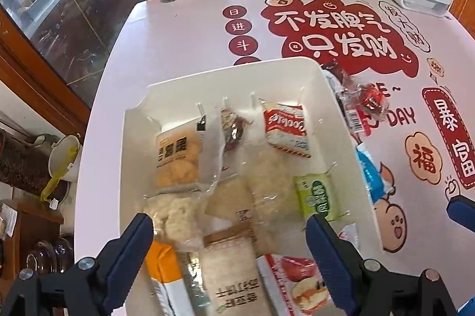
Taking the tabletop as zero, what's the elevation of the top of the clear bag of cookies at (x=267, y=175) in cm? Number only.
5.7

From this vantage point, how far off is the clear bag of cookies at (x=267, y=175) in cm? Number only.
24.2

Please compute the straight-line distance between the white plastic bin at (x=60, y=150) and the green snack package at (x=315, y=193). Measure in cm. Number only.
136.8

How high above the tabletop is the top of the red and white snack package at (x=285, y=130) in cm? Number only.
4.1

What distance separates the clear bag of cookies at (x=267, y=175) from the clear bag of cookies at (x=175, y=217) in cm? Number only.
10.4

